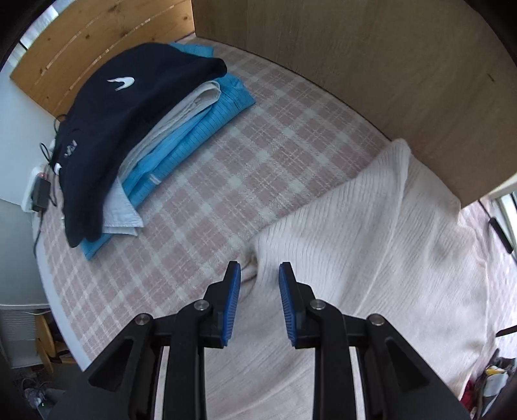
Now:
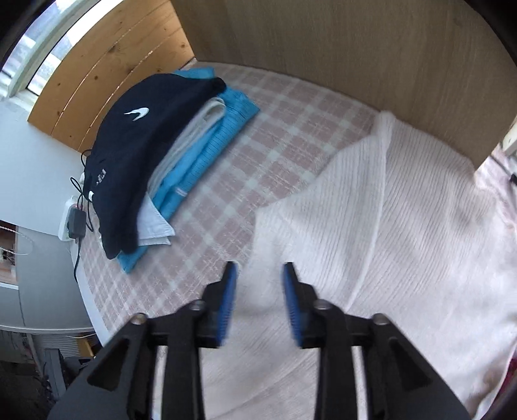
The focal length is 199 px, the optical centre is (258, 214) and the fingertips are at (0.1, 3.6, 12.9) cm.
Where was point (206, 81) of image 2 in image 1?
[204, 61]
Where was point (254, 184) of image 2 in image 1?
[237, 183]
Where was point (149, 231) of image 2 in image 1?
[116, 219]
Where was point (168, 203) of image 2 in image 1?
[139, 189]
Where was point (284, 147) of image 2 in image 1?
[276, 149]
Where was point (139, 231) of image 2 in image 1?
[105, 217]
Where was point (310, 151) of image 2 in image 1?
[303, 159]
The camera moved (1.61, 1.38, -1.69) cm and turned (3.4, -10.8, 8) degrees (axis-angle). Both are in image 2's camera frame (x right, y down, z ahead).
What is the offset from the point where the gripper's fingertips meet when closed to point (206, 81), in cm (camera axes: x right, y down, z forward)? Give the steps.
Same point in image 1: (204, 61)
Lens distortion: too large to triangulate
Depth by eye: about 21.6 cm
Right of the camera: about -7.0 cm
Down from the camera: about -17.9 cm
Offset = (right, down, depth) - fingertips = (-7.0, -17.9, 21.6) - (0.1, 3.6, 12.9) = (-7.1, -21.5, 8.7) cm
Is that point where the fingertips would close? no
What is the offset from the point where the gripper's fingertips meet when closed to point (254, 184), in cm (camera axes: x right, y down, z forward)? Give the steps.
Same point in image 1: (237, 183)
Lens distortion: small
Without the rotation = (237, 183) rotated by (-3.4, 10.8, -8) degrees = (271, 196)
Shift in x = 271 - 254 = 17 px
Pixels from centre = 271 - 258 = 13 px
Depth = (focal length * move right - pixels from centre * move ahead) / shift = (199 * 1.61 - 13 * (-1.69)) / 17 = (320.39 - (-21.97)) / 17 = 342.36 / 17 = 20.1 cm
Right of the camera = (x - centre x) * depth / focal length = (254 - 258) * 20.1 / 199 = -0.4 cm
Down from the camera = (y - centre y) * depth / focal length = (184 - 214) * 20.1 / 199 = -3.0 cm
Offset = (right, down, depth) - fingertips = (-0.4, -3.0, 20.1) - (0.1, 3.6, 12.9) = (-0.5, -6.6, 7.2) cm
Is that point where the fingertips would close? no
